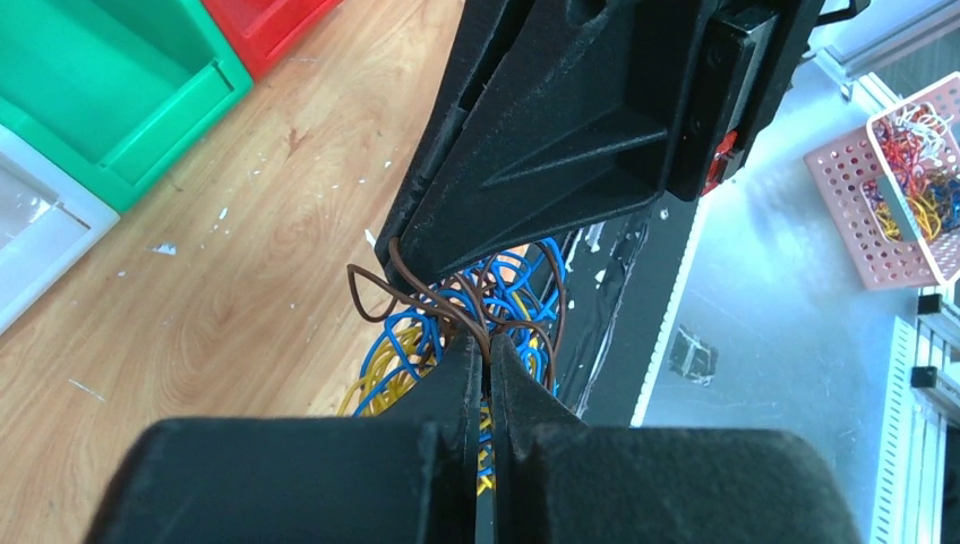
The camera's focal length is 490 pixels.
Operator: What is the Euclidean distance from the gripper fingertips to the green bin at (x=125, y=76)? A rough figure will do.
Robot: 34 centimetres
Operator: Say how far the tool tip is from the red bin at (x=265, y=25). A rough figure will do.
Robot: 30 centimetres
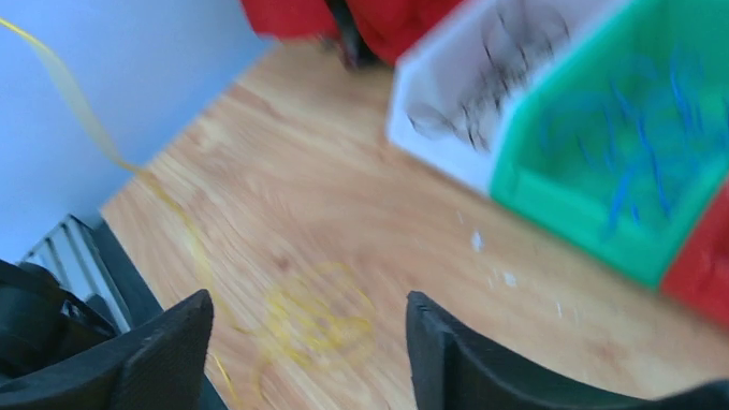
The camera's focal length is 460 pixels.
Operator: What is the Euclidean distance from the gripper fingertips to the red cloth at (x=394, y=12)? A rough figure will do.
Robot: 39 centimetres
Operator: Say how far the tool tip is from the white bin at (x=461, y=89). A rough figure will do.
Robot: 33 centimetres
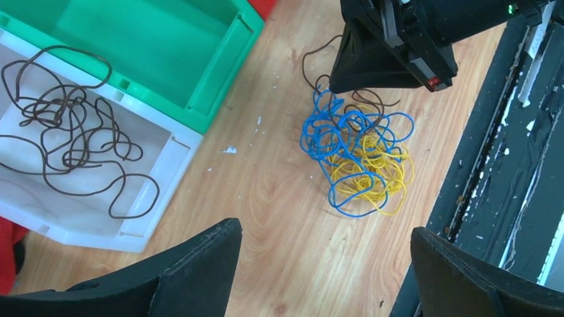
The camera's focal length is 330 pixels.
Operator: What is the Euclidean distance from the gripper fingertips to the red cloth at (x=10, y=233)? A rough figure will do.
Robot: 30 centimetres
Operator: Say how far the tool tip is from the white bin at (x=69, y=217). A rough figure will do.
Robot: 24 centimetres
